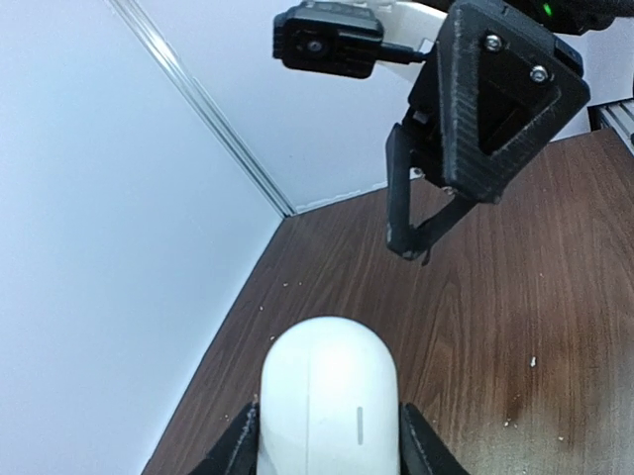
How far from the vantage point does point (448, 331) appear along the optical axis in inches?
12.96

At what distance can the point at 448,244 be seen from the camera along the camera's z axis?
0.418m

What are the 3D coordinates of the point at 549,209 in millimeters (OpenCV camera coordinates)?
(280, -48, 352)

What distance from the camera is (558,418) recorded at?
0.199m

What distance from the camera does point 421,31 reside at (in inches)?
5.52

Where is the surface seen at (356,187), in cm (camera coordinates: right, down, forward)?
(6.7, -13.3, 72.9)

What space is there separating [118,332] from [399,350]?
442 millimetres

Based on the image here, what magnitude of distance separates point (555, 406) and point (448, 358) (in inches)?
4.70

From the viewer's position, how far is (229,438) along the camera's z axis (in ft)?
0.233

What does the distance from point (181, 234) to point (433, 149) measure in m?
0.548

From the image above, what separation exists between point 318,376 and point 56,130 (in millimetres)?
627

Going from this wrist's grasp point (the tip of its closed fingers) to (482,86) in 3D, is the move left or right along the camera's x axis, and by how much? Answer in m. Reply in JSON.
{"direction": "right", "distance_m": 0.059}

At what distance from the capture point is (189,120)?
2.165ft

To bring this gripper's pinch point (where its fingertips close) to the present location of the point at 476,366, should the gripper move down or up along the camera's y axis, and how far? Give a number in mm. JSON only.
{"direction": "down", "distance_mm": 60}

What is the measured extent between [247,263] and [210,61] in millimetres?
451

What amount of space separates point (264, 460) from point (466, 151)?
0.106m

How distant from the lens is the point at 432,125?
17.3 centimetres

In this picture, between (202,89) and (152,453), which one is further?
(202,89)

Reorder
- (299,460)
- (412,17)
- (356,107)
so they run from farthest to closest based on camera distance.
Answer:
1. (356,107)
2. (412,17)
3. (299,460)

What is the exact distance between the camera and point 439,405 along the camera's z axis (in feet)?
0.900

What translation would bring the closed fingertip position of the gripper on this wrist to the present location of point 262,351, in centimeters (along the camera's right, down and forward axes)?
(-9.7, 10.3, 38.5)

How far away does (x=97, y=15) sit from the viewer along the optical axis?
0.486 m

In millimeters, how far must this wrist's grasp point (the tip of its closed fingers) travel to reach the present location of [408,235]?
92

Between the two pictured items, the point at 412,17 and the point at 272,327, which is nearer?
the point at 412,17

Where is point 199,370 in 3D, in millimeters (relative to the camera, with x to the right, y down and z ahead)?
(-221, 216, 530)

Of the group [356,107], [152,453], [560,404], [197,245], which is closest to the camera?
[560,404]

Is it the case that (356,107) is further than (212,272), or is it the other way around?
(212,272)
